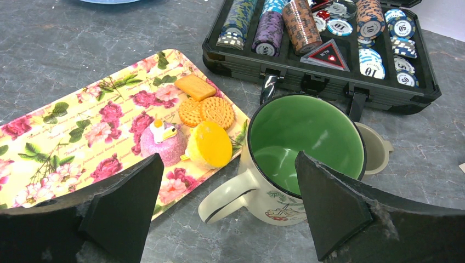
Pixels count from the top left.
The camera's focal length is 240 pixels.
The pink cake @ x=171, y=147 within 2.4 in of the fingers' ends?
no
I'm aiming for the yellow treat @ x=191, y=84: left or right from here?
left
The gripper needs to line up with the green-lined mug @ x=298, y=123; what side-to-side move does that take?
right 7.3 cm
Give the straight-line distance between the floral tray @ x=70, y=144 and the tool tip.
approximately 24.8 cm
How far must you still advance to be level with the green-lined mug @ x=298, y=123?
approximately 8.6 cm
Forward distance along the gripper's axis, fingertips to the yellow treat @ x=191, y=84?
approximately 18.5 cm
